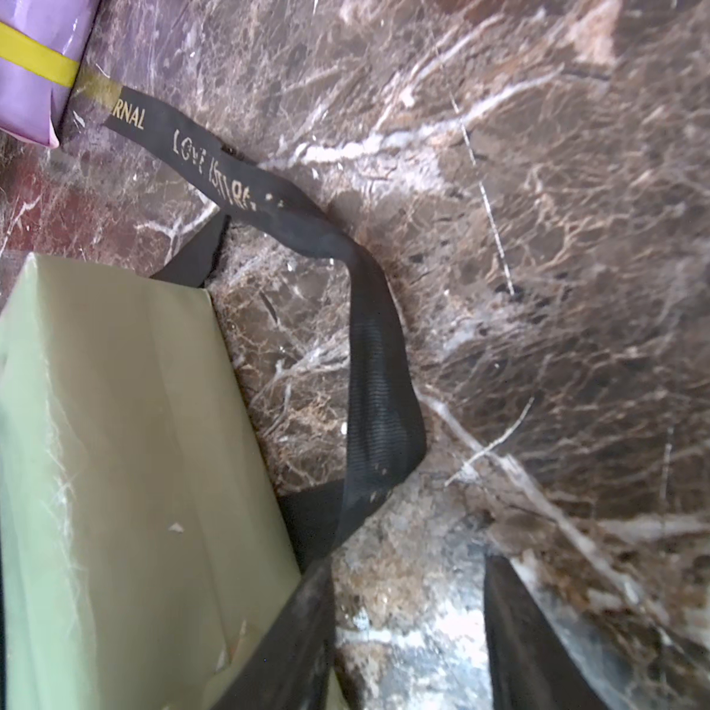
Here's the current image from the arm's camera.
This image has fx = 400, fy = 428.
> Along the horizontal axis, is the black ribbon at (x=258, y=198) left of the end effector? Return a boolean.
true
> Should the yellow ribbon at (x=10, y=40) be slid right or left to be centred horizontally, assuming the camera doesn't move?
right
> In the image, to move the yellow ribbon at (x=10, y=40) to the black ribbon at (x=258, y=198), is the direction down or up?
down
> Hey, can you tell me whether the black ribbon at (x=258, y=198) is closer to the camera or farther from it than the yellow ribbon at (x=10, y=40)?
closer
